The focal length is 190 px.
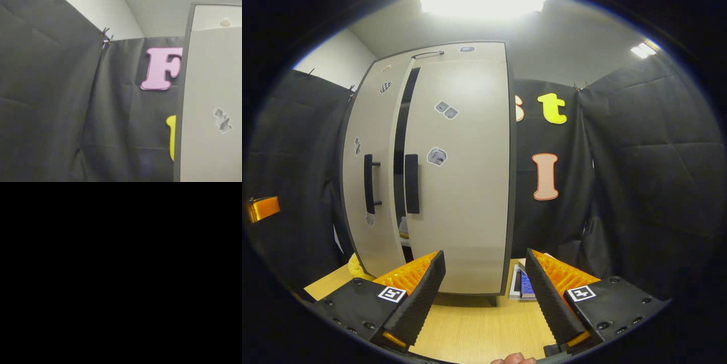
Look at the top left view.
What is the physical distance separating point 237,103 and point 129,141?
2.405 feet

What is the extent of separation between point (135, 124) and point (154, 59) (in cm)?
47.8

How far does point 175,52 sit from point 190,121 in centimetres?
82.9

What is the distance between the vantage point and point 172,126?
0.942m

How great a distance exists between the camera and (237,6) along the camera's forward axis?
501 millimetres

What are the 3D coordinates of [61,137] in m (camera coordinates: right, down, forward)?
(-0.354, 0.256, 0.971)

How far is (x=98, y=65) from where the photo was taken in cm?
131.1

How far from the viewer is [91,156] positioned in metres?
1.045

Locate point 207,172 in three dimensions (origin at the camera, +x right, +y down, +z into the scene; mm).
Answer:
(193, 219, 356)

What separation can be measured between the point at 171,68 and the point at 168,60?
7.2 cm

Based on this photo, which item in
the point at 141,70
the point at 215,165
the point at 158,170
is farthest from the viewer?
the point at 141,70

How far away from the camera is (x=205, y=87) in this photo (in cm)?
43.3

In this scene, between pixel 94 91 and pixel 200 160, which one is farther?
pixel 94 91

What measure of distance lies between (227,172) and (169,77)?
0.812 m

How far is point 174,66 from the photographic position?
1.100 metres

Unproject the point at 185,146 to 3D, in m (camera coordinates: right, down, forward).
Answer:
(0.154, 0.155, 0.405)

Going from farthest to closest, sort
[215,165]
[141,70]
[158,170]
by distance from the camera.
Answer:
1. [141,70]
2. [158,170]
3. [215,165]

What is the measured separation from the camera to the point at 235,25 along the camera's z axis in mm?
470

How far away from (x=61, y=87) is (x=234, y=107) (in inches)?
36.30

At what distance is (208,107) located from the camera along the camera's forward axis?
41.0 centimetres

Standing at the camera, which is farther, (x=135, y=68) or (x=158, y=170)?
(x=135, y=68)

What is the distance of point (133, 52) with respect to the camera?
1.263m

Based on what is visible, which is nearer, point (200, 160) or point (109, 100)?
point (200, 160)
